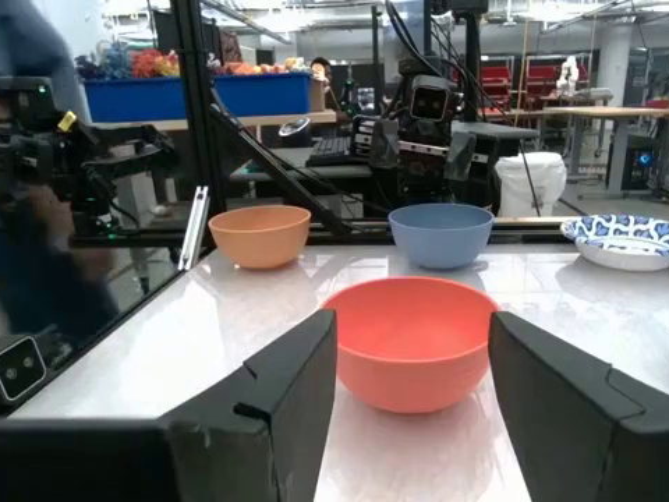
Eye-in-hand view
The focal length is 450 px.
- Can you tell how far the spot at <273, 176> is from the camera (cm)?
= 77.9
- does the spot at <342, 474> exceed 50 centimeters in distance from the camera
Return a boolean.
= false
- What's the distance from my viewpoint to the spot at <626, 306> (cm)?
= 49.7
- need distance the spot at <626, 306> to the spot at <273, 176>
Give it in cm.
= 55.8
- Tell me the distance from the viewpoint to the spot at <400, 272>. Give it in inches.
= 25.0
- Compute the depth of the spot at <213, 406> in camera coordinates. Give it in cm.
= 6.3
